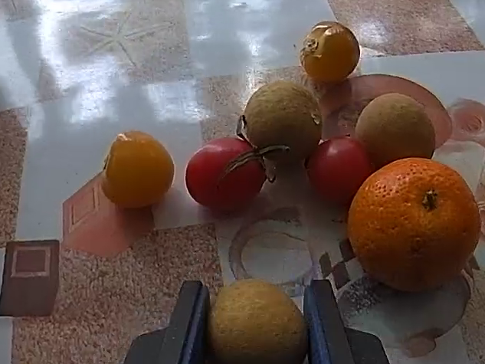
Q: If a tracker's offset is estimated x minus true x (rightward positive), and it put the estimate on the yellow tomato located at (135, 169) when the truth was the round yellow-brown fruit located at (257, 333), is the offset positive or negative? Return JSON.
A: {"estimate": "negative"}
Q: To move the view from the yellow tomato located at (135, 169) over to the round yellow-brown fruit located at (257, 333), should the frame pan left or right? Return JSON.
A: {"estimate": "right"}
